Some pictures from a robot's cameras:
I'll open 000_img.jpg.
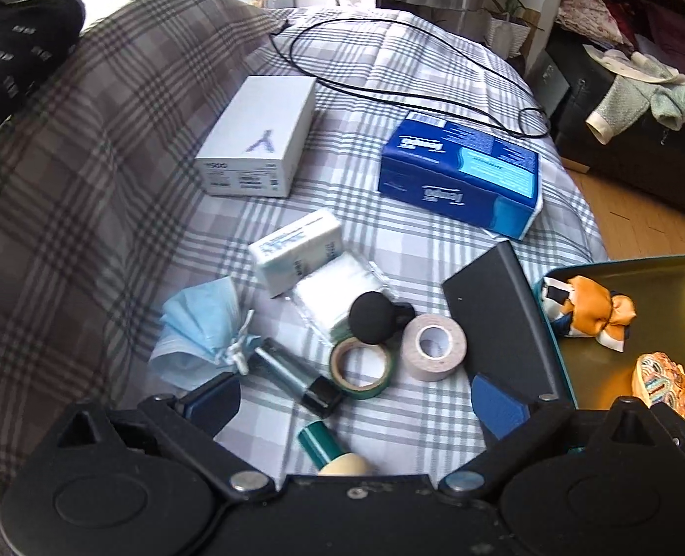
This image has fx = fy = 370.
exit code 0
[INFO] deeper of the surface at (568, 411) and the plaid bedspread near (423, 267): plaid bedspread near (423, 267)
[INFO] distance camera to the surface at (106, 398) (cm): 24.1
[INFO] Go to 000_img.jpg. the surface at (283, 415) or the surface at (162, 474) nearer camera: surface at (162, 474)
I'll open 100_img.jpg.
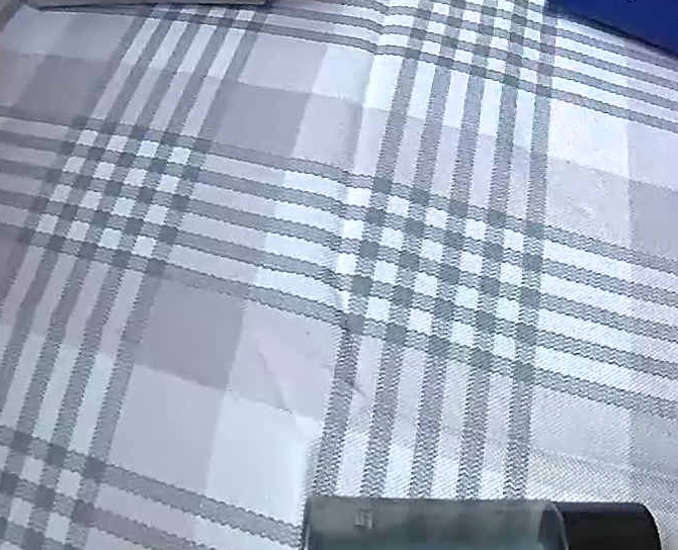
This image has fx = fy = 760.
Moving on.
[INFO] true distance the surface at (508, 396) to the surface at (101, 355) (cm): 9.6
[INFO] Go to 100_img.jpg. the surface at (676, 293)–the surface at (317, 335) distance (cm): 9.2
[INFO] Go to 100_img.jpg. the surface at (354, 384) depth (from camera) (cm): 17.0
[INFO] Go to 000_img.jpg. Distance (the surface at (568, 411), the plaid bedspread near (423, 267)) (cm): 24.8
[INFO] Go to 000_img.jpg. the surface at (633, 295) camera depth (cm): 30.2
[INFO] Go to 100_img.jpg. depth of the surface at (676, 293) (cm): 18.2
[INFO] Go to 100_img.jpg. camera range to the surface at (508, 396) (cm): 16.8
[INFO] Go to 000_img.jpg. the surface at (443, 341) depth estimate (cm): 27.1
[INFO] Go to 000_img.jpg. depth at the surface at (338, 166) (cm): 39.4
